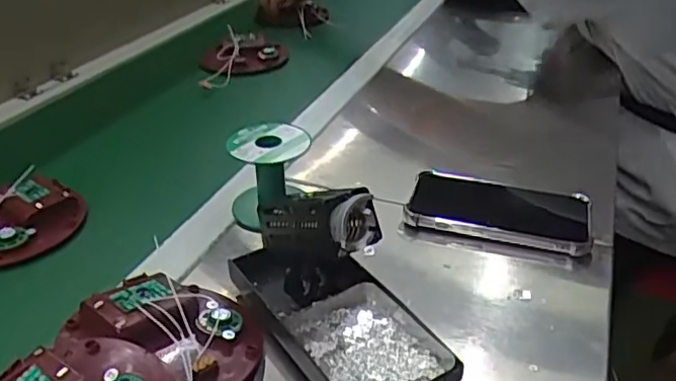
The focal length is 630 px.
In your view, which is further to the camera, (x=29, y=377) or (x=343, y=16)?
(x=343, y=16)

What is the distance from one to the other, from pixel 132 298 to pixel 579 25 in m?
0.71

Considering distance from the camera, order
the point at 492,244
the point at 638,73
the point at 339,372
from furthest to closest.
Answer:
1. the point at 638,73
2. the point at 492,244
3. the point at 339,372

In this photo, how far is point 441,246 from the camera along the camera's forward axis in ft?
1.71

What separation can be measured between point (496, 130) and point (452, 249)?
541 millimetres

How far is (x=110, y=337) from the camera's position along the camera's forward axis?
0.36 metres

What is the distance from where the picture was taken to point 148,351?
0.36 meters

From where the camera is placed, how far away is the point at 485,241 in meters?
0.51

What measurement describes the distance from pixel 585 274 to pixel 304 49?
2.299ft

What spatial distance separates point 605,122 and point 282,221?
0.57 metres

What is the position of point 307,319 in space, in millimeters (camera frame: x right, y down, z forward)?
(-20, 84, 410)

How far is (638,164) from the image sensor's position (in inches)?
32.22

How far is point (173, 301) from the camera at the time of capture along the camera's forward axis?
38.8 centimetres

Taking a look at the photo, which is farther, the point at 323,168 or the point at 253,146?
the point at 323,168

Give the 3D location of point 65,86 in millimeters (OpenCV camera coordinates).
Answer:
(-342, -130, 786)

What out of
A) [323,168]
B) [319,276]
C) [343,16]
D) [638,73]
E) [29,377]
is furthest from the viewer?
[343,16]

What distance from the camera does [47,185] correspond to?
0.55 meters

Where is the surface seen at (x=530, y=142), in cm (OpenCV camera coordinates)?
(31.6, -7.9, 102.6)

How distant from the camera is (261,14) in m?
1.05

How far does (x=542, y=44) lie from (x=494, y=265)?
0.69 metres

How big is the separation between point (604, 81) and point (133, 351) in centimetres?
73.2

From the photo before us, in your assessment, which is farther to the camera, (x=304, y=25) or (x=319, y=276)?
(x=304, y=25)

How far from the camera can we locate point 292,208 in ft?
1.25
